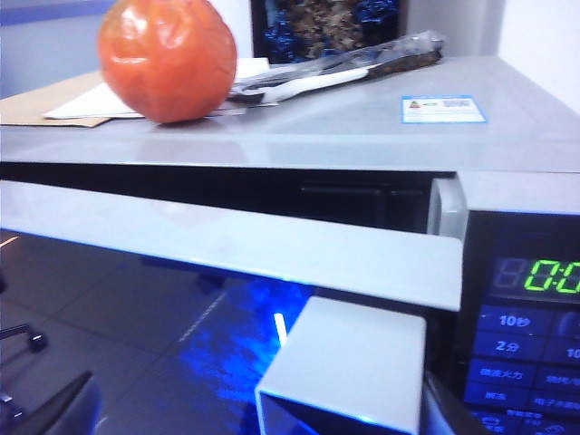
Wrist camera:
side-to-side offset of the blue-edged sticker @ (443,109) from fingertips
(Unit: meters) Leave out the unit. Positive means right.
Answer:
0.10
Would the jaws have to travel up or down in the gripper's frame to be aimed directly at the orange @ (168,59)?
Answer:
up
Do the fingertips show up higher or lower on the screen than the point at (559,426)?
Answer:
higher
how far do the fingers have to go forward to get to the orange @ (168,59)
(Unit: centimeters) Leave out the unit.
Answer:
16
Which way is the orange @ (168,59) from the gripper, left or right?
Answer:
left
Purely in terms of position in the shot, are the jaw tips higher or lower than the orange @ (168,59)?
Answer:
lower
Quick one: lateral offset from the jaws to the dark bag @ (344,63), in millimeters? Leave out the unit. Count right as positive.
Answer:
45
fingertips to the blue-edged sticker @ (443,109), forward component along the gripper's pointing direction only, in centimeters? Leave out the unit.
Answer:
20
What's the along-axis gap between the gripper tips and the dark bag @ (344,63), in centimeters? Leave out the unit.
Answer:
31
